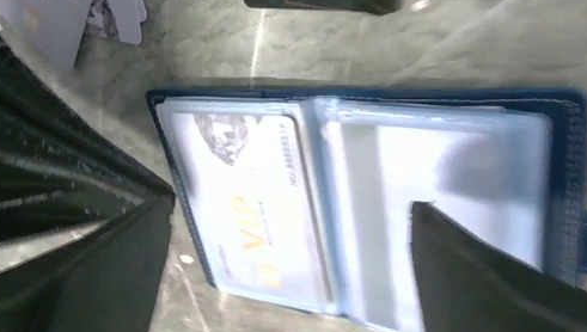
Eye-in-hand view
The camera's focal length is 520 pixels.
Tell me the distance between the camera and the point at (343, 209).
Roughly 0.186 m

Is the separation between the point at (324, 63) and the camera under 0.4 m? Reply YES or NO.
YES

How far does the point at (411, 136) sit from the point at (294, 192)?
Roughly 0.052 m

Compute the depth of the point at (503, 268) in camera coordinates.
Roughly 0.092 m

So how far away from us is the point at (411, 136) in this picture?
Roughly 0.158 m

